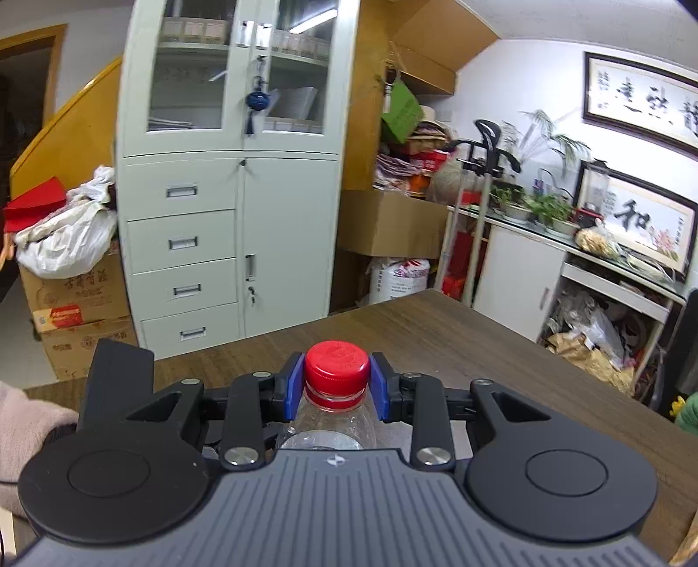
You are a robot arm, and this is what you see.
Operator: How far back from the spot at pixel [258, 110] is the spot at pixel [360, 100] along the optical axis in inches? Roughly is fine. Answer in JSON.
Robot: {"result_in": 25}
Operator: How far back from the spot at pixel [329, 172] is the spot at pixel [491, 69] along the optical axis in inches? Roughly is fine. Answer in JSON.
Robot: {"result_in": 19}
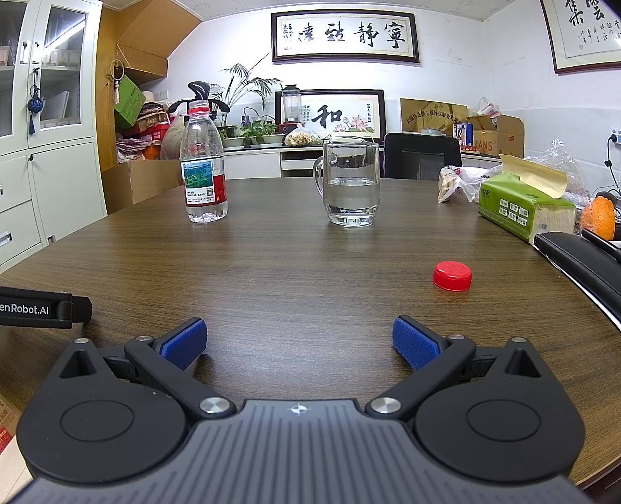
Operator: How far back from the spot at pixel [355, 160] is the spot at pixel [334, 9] along the optical axis in inches? Roughly is fine. Answer in JSON.
Robot: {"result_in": 51}
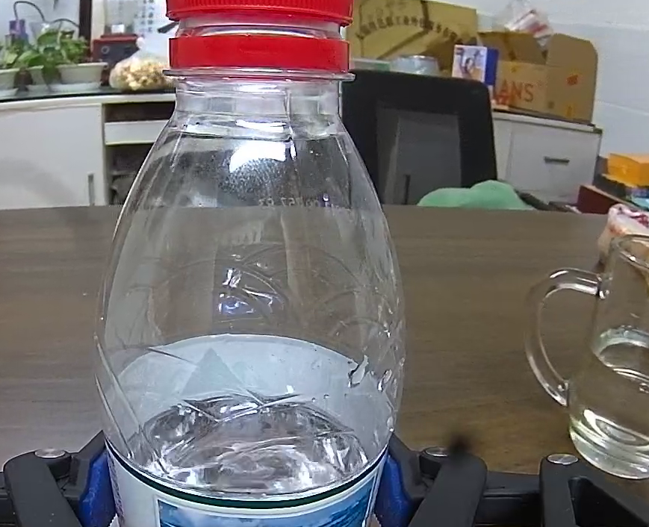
Operator: How far back from the spot at pixel [334, 306] is the spot at pixel [32, 105] along the optical axis in inches? Roughly is fine. Answer in JSON.
Robot: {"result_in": 45}
